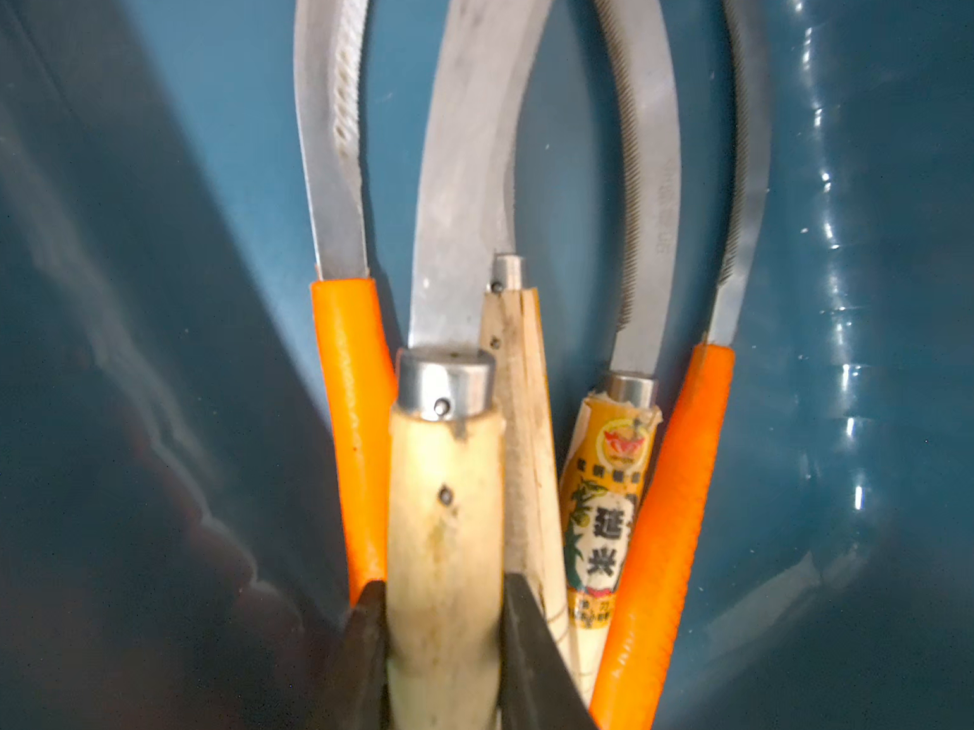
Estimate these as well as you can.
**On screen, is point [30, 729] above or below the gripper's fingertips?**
below

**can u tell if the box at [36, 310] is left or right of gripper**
left

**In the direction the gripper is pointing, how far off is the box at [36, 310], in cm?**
1.6

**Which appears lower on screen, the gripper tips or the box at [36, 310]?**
the gripper tips

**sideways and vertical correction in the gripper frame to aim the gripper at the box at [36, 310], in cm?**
left: 8.2, up: 5.8

